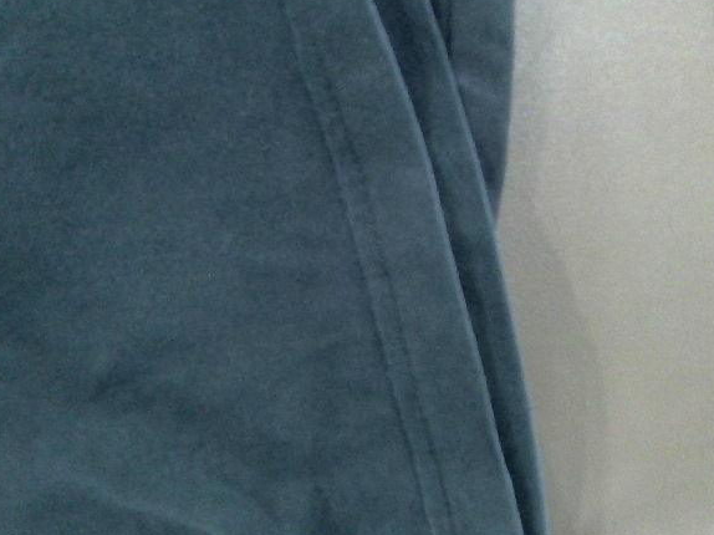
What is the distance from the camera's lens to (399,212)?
4.97 inches

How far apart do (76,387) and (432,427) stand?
8.5 cm

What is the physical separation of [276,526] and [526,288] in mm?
82

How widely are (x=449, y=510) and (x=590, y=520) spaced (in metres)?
0.04

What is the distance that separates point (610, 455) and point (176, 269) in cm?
11.1

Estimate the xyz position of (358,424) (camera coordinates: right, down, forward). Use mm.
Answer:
(0, 36, 132)

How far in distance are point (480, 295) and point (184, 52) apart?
0.281ft

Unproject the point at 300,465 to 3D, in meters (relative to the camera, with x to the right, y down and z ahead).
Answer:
(-0.013, 0.046, 0.133)

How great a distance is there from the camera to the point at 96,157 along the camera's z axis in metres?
0.13

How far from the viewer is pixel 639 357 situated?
0.443ft

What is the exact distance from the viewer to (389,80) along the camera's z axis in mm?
124

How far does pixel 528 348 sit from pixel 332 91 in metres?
0.07

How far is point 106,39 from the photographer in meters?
0.13

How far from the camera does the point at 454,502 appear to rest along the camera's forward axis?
0.425ft

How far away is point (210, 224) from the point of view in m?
0.13

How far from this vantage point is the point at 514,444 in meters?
0.13

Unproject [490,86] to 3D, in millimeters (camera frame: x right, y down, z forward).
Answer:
(30, -40, 127)

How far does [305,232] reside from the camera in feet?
0.42
